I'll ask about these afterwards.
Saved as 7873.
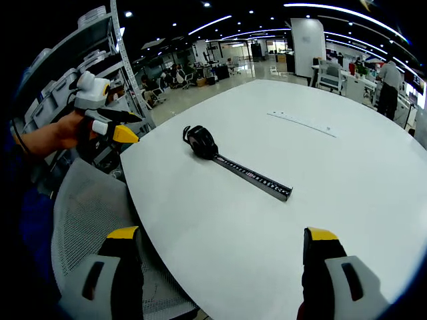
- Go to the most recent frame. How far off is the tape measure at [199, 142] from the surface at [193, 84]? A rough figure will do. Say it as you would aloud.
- Five thousand five hundred eighteen millimetres
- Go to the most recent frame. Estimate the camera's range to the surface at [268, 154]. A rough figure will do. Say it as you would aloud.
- Three hundred sixty-three millimetres
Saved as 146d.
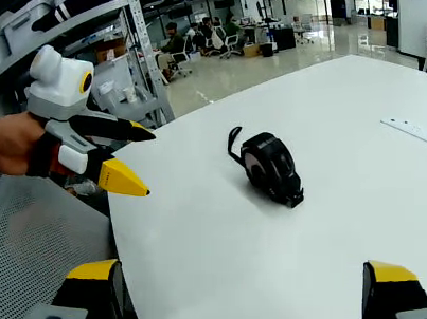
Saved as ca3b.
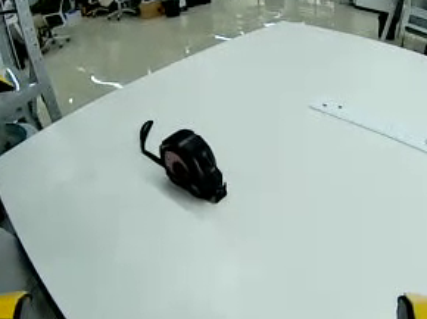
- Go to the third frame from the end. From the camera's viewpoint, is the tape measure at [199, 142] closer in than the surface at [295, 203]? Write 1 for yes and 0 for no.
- 0
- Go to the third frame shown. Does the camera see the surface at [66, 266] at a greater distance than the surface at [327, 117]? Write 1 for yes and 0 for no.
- 0
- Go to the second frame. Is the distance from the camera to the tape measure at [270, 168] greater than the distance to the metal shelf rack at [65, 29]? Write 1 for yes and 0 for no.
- 0
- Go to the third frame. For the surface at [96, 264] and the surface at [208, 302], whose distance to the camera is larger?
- The surface at [96, 264]
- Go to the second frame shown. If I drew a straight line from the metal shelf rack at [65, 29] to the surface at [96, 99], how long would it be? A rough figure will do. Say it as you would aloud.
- Four hundred fifty-five millimetres
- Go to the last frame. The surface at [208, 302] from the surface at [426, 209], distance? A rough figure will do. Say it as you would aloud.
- Three hundred thirty-six millimetres
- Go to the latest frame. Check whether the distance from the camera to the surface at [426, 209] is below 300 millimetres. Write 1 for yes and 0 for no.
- 0
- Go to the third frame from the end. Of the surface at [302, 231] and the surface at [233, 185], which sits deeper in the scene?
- The surface at [233, 185]
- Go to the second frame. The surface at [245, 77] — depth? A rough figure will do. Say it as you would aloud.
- Three thousand four hundred fifty-nine millimetres
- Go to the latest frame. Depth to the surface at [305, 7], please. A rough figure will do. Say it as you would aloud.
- Four thousand five hundred nine millimetres
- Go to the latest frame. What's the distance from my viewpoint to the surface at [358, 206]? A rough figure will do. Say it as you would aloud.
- Four hundred six millimetres
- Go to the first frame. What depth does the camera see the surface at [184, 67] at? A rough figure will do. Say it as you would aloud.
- Four thousand nine hundred six millimetres
